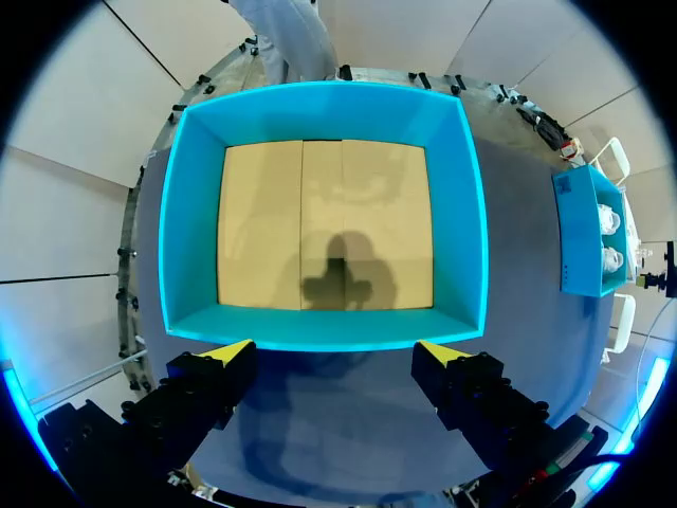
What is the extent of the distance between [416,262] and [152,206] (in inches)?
20.47

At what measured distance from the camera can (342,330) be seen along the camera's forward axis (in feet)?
0.804

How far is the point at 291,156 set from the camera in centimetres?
33.6

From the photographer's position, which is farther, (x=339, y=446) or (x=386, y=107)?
(x=339, y=446)

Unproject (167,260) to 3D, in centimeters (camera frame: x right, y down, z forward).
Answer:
(-20.0, 0.2, 21.2)

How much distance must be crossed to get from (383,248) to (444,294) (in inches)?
4.66

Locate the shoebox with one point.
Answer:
(582,234)

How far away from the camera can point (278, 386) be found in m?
0.342

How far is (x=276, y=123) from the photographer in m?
0.281

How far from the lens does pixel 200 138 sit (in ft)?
0.825

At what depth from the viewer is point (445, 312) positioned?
0.962ft

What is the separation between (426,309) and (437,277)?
5.3cm

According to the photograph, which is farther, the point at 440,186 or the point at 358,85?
the point at 440,186

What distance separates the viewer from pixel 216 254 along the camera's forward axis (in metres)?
0.337

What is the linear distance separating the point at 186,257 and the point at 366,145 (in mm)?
324

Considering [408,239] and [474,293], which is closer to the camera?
[474,293]

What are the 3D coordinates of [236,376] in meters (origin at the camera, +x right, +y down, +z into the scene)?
(-0.043, 0.051, 0.081)

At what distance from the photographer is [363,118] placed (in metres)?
0.271
